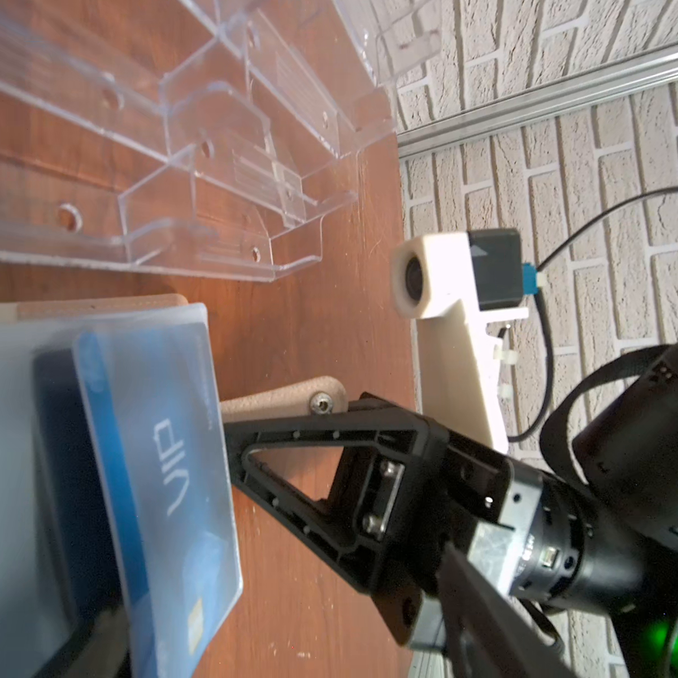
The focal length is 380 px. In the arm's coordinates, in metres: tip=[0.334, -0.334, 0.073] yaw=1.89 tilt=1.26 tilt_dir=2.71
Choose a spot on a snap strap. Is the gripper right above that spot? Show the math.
Snap strap: at (289, 403)
Going straight down, the gripper lands at: (135, 547)
Error right in the image ≈ 0.042 m
Error up in the image ≈ 0.046 m
Image right, in the arm's axes = (cos(yaw), sin(yaw)) = (cos(1.89), sin(1.89)) = (-0.314, 0.949)
Image up, in the arm's axes = (-sin(yaw), cos(yaw)) = (-0.949, -0.314)
Move = error right × image right + error up × image up = 0.042 × (-0.314, 0.949) + 0.046 × (-0.949, -0.314) = (-0.057, 0.025) m
Target = tip + move = (0.334, -0.334) + (-0.057, 0.025) = (0.277, -0.309) m
Length of the move = √((-0.057)² + 0.025²) = 0.062 m
Lined up (within 0.02 m)? 0.062 ≥ 0.02, so no
